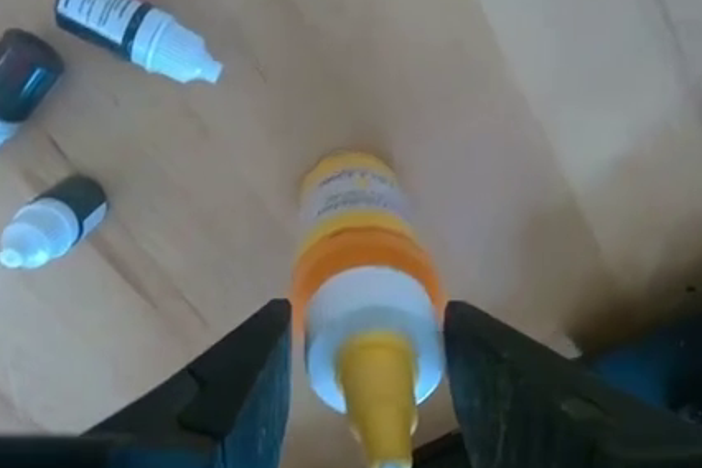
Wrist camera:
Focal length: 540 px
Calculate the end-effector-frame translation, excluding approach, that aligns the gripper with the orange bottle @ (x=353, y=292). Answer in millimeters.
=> 4 mm left and 9 mm up.
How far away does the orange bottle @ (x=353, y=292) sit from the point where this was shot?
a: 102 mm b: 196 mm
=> a
